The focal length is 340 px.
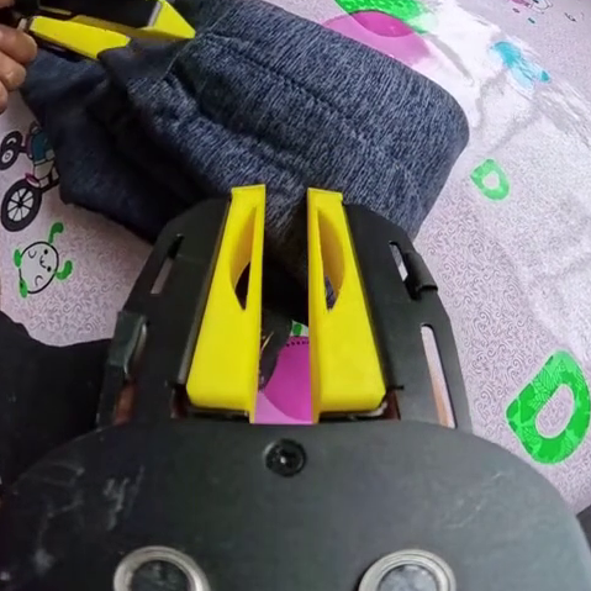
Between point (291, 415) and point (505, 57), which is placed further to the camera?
point (505, 57)

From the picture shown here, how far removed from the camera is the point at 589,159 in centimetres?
40.1

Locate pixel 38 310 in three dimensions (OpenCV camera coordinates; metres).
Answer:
(-0.286, 0.036, 0.334)

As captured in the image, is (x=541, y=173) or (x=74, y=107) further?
(x=541, y=173)

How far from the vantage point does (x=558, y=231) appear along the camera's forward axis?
37.5 cm

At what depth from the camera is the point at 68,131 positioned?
11.84 inches

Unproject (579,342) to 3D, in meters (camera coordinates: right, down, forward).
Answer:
(0.339, 0.083, 0.346)

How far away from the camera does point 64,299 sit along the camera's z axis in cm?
33.8

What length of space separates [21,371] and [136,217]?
0.176 m

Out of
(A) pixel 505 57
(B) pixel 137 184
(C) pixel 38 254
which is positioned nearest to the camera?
(B) pixel 137 184

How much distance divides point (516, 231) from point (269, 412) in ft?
1.136

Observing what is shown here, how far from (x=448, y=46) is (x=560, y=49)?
30.5cm

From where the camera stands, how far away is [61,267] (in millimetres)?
344

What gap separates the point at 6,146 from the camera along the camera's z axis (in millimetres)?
370

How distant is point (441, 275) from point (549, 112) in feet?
1.213

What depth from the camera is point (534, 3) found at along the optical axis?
0.495 m

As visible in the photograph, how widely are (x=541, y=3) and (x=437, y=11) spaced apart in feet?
1.231

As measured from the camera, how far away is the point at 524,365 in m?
0.342

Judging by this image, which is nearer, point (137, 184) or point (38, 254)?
point (137, 184)

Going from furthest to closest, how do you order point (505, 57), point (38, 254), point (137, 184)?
point (505, 57)
point (38, 254)
point (137, 184)

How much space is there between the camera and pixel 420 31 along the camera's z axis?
44.3cm

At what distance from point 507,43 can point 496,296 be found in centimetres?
49.3

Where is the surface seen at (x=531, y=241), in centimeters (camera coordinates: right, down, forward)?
(29.2, -4.8, 37.0)
